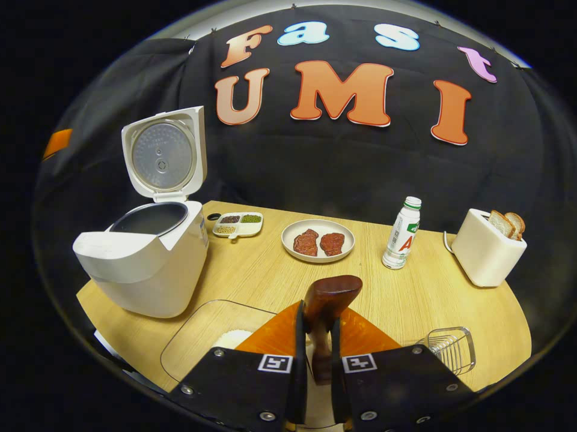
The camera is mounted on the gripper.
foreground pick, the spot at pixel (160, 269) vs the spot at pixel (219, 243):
The spot at pixel (160, 269)
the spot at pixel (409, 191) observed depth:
61 centimeters
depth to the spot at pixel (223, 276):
40 centimeters
